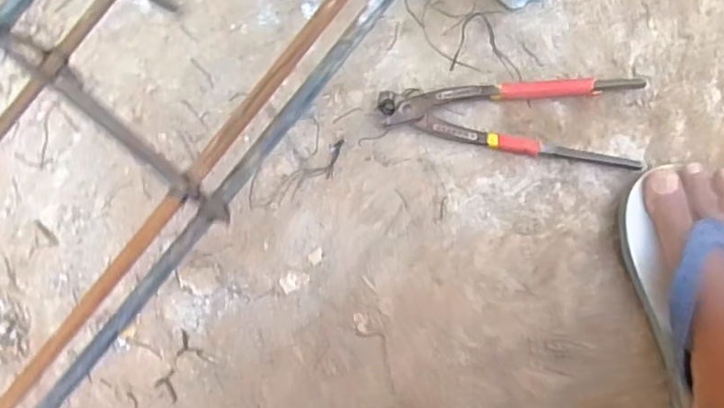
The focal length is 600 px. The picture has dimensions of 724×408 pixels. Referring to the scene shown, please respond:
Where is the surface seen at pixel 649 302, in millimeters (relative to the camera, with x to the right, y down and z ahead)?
(223, 76, 463)

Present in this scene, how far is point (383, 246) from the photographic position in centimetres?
52.4

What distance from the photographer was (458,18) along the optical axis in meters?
0.512

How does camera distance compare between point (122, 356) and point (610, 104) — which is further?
point (122, 356)

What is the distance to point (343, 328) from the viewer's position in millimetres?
530

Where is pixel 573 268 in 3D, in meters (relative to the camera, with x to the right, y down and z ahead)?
(0.175, 0.053, 0.495)

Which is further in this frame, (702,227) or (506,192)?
(506,192)

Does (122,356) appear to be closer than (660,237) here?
No

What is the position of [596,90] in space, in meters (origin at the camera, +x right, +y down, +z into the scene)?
(0.195, -0.094, 0.490)

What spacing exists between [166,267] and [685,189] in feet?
1.227

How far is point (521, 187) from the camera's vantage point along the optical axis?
0.506 metres

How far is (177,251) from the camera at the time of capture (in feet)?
1.052

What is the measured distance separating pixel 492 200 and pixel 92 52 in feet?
1.286

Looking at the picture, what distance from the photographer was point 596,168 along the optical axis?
49.6 cm

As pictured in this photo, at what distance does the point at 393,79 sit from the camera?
52.0 centimetres

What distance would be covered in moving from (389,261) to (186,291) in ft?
0.600

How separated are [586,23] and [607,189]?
0.471 feet

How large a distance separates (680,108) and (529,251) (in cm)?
17.2

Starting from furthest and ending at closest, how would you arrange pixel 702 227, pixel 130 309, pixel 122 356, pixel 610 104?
pixel 122 356 → pixel 610 104 → pixel 702 227 → pixel 130 309

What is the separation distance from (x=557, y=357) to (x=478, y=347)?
65mm

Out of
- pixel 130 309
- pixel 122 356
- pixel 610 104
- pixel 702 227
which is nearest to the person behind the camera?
pixel 130 309

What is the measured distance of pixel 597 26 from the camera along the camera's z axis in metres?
0.504

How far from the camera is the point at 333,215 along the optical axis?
1.741 ft
